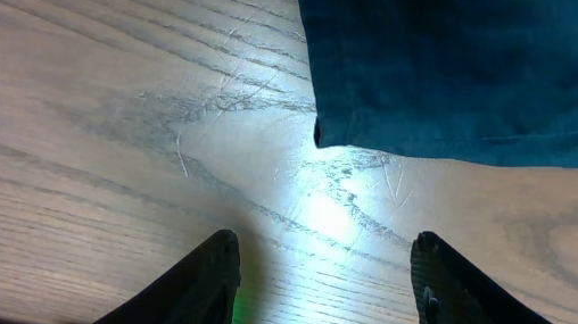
In this image, the navy garment at <496, 24> sits on the gripper's right.
Projected onto the approach axis, the distance from the fingertips to the navy garment at <496, 24> comes to 8.0 centimetres.
In the tool frame, the up-or-down offset from the tool line to the navy garment at <496, 24> is 4.2 centimetres up.
